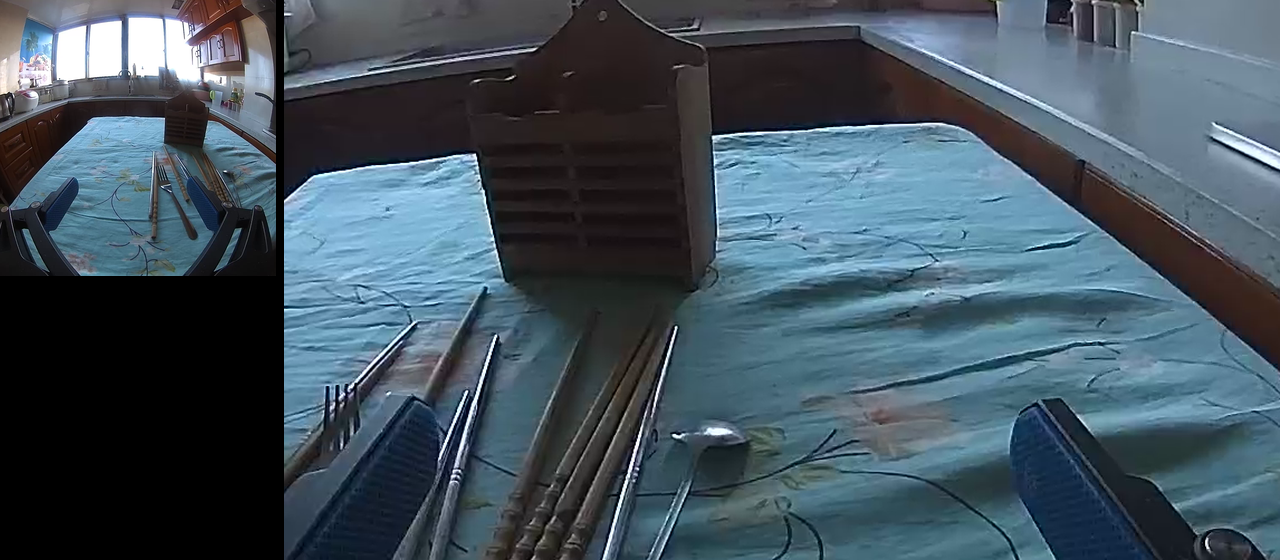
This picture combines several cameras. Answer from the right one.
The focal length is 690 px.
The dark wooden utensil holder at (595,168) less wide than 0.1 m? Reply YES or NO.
NO
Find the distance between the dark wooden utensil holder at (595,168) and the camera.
41.8 cm or so.
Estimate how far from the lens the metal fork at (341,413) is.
About 30.6 cm from the camera.
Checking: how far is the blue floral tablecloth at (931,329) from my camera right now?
Somewhere near 35.6 cm.
